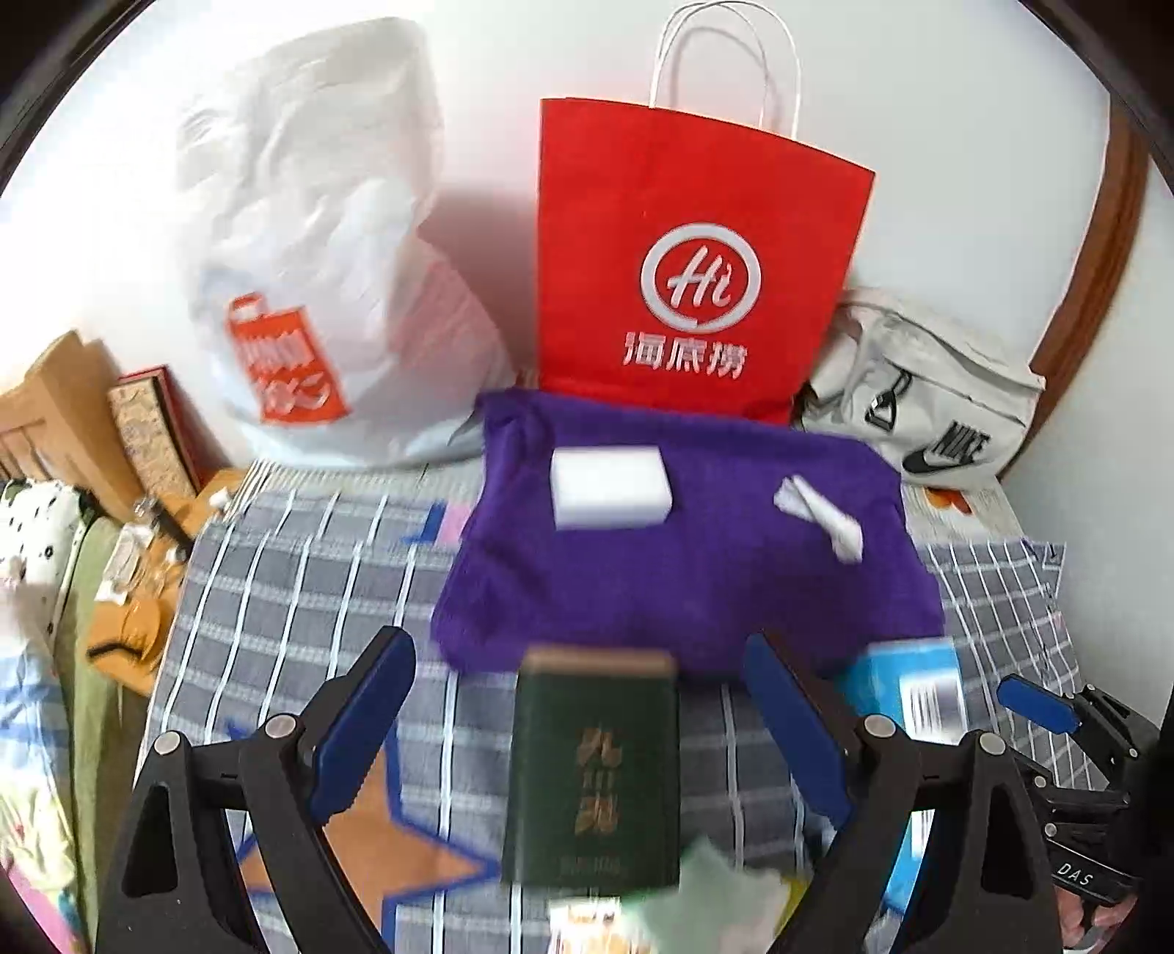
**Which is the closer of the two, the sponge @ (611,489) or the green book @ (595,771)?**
The green book

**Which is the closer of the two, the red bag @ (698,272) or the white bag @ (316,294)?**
The white bag

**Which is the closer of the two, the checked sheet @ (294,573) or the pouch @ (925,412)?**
The checked sheet

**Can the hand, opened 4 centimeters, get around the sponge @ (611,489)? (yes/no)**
No

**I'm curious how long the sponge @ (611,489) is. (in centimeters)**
8 centimeters

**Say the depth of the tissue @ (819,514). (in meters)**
0.32 meters

